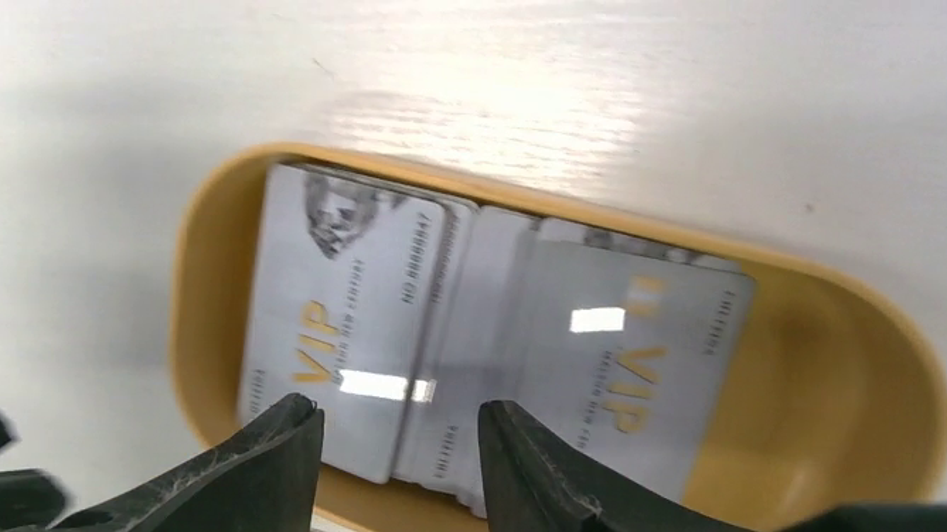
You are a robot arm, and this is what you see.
In the gripper's forward direction, the gap from the tips to the silver VIP card at column 348, row 232 measures 2.0 inches.
With the gripper as reference, the silver VIP card at column 348, row 232 sits to the left.
